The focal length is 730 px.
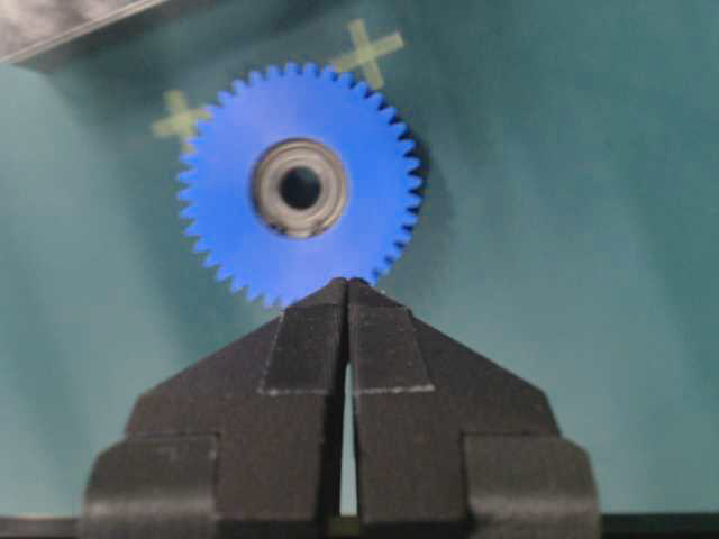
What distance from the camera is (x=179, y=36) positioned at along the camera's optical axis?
0.265 meters

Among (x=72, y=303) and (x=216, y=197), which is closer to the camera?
(x=216, y=197)

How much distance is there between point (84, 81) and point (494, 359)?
220 mm

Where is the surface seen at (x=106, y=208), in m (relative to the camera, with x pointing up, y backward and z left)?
(0.027, -0.275, 0.094)

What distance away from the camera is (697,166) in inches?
9.96

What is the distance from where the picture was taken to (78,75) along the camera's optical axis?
0.270 metres

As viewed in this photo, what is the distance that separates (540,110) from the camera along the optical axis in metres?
0.256

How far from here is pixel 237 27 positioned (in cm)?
26.3

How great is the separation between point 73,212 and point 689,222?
0.225 m

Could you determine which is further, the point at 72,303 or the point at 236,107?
the point at 72,303

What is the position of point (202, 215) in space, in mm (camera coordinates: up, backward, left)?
(22, -251, 52)

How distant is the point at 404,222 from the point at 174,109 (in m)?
0.097

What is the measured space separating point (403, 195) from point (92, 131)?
12.1 centimetres

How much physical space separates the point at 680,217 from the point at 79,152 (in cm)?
21.9

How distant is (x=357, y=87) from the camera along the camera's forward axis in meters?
0.242

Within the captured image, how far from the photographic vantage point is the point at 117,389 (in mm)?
92

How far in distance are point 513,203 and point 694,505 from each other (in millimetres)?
191

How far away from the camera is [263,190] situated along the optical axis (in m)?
0.252

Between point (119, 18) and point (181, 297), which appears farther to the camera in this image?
point (181, 297)

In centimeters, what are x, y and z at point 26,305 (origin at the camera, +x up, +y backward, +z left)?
(-1.0, -28.3, 12.7)

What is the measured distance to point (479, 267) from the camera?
0.264m
